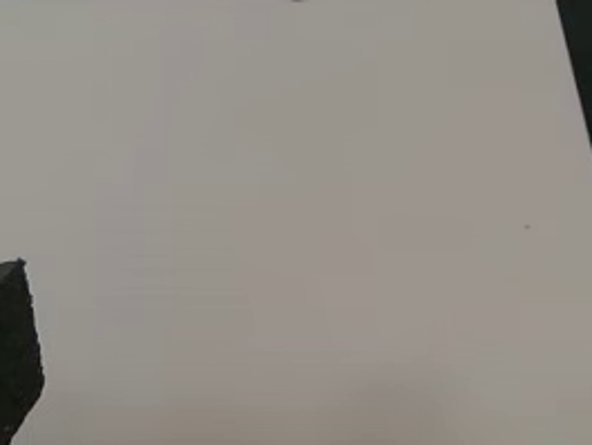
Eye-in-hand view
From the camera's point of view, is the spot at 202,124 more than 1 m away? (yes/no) no
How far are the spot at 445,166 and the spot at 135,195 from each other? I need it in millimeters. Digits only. 147
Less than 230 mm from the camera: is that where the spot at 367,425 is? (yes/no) no
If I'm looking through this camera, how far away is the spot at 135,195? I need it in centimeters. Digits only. 42.5
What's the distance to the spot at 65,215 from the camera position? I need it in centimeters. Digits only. 41.8
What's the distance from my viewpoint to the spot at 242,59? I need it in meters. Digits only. 0.509
